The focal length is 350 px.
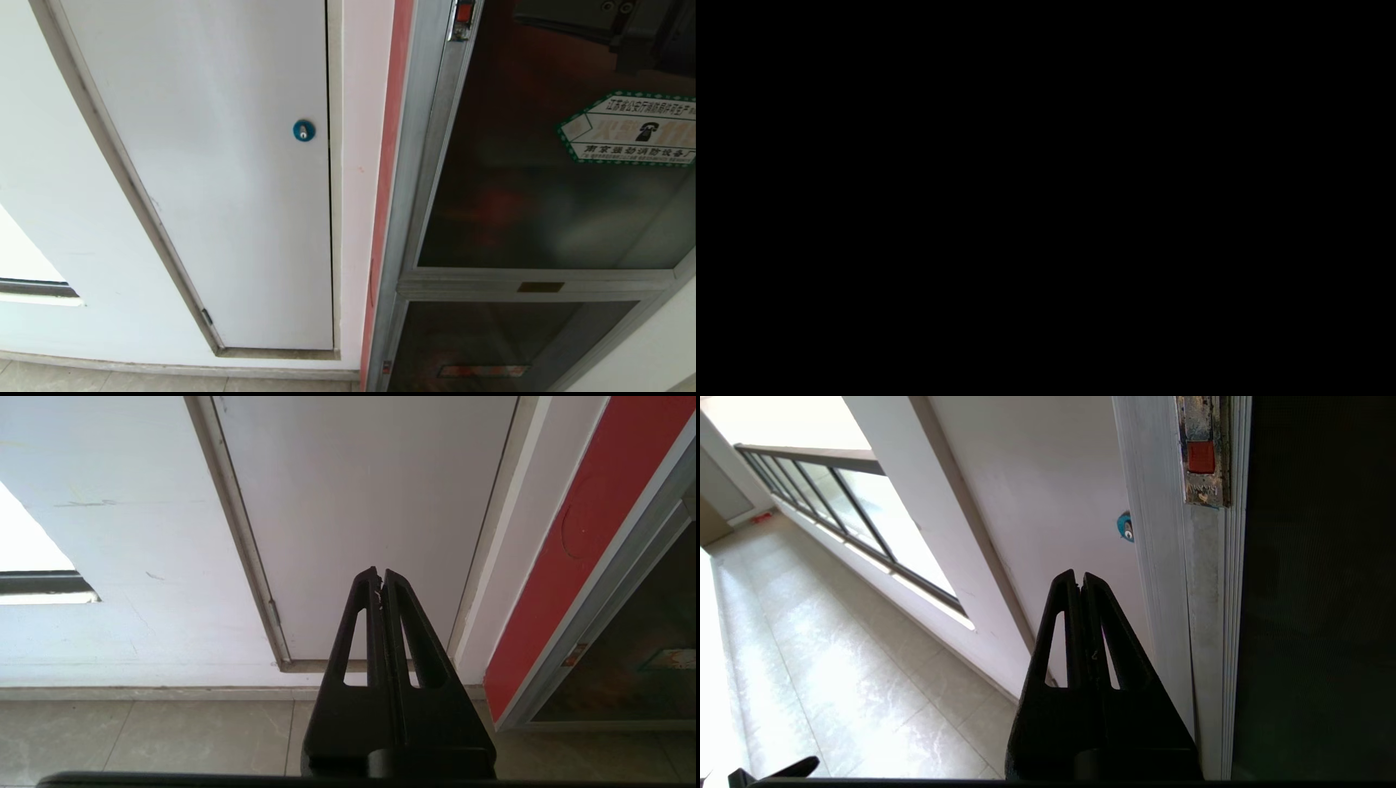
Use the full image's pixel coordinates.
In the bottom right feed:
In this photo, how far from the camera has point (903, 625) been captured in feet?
8.566

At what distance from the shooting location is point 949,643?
2106 mm

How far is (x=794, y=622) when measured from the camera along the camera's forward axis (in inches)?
125.64

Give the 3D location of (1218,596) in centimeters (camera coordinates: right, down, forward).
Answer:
(10.8, 0.3, 22.6)

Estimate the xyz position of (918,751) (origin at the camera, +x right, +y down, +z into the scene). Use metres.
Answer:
(-0.685, 0.818, 1.803)

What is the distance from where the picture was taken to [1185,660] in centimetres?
29.5

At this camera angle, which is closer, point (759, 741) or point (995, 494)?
point (995, 494)

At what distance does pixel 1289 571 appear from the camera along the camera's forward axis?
0.628 feet

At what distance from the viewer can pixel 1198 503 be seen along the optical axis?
19.2 centimetres

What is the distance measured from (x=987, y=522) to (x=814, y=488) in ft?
7.861

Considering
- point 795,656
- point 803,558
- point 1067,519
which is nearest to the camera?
point 1067,519

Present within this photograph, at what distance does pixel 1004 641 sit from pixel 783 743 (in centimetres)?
183.4

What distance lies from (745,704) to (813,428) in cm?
204.7

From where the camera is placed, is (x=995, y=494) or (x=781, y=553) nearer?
(x=995, y=494)

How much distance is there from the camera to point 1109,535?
60.3cm

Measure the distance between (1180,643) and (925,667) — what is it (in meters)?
2.185

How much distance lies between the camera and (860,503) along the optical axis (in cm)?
192.0
